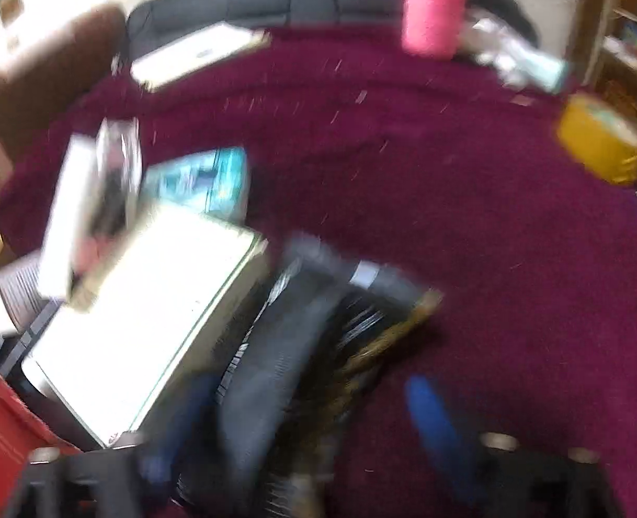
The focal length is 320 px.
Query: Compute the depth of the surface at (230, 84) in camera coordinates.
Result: 31.0 centimeters, roughly.
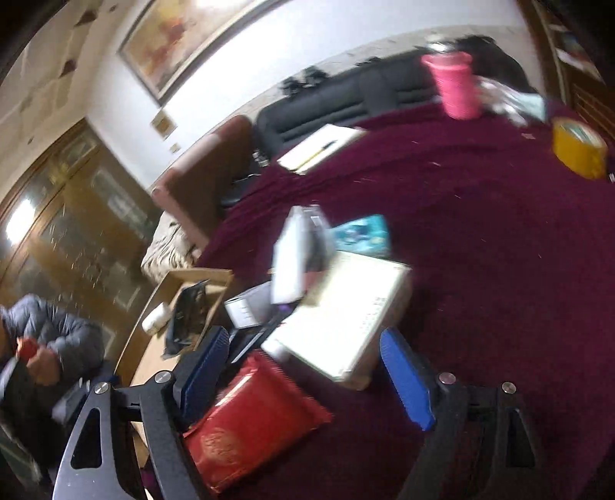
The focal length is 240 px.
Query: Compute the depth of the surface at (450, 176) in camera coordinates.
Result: 24.9 centimeters, roughly.
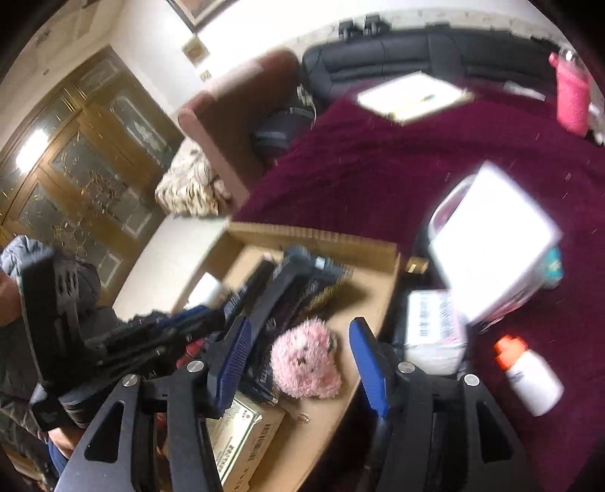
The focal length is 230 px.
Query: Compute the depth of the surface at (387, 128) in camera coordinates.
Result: 30.7 centimeters, roughly.
